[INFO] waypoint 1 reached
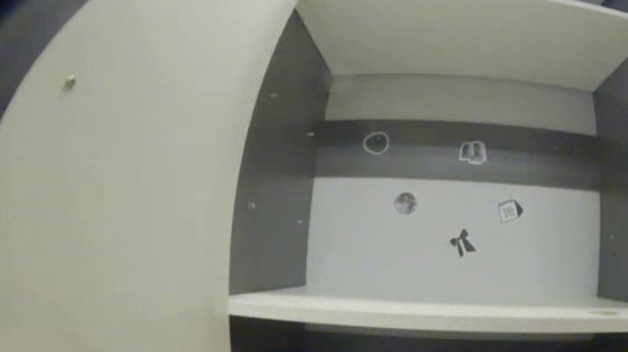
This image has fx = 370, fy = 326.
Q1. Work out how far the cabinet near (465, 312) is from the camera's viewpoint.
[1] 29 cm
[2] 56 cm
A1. 1

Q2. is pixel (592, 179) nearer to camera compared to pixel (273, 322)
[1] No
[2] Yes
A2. 1

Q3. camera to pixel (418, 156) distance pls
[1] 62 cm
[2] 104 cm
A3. 1

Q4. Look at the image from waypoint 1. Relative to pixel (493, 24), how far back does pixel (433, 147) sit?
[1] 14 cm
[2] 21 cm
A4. 1

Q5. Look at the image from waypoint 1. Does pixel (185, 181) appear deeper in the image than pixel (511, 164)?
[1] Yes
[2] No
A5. 2

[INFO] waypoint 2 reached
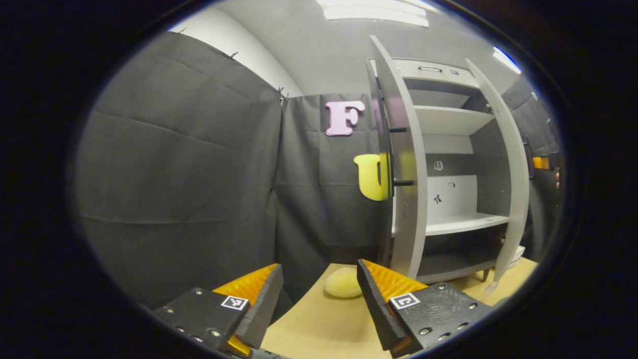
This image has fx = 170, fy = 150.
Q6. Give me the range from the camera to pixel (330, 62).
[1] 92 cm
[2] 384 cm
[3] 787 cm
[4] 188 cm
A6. 4

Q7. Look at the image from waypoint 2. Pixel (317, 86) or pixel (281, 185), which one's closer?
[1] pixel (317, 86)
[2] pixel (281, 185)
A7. 2

